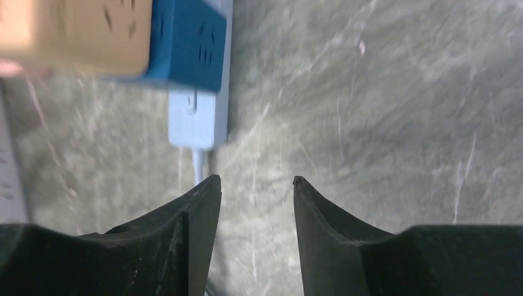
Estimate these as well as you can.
Is the beige cube adapter located at (x=86, y=36) positioned to the left or right of the gripper in this frame? -> left
Please estimate how far the beige cube adapter located at (x=86, y=36) lies ahead of the gripper tips along its pointing axis. Spell it out. -> one inch
